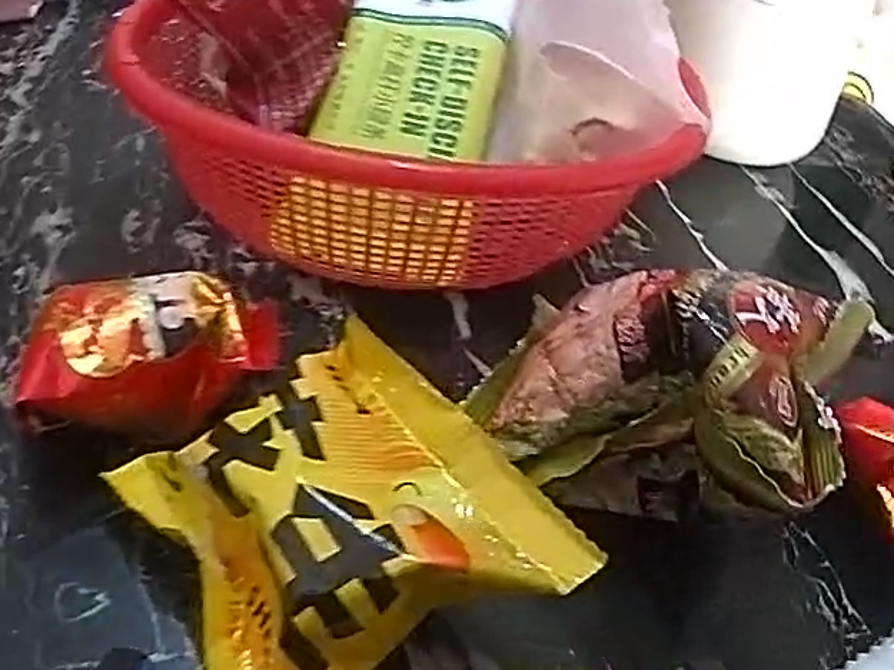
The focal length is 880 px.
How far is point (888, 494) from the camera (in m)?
0.18
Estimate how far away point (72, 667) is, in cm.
15.8
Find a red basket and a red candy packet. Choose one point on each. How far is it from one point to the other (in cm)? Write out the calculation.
Red basket: at (374, 219), depth ≈ 20.3 cm
Red candy packet: at (142, 355), depth ≈ 17.9 cm
Difference across the image ≈ 5.9 cm
Depth difference = 20.3 - 17.9 = 2.4 cm
Straight-line distance = √(difference across the image² + depth difference²) = √(5.9² + 2.4²) = 6.4 cm
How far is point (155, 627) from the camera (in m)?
0.17
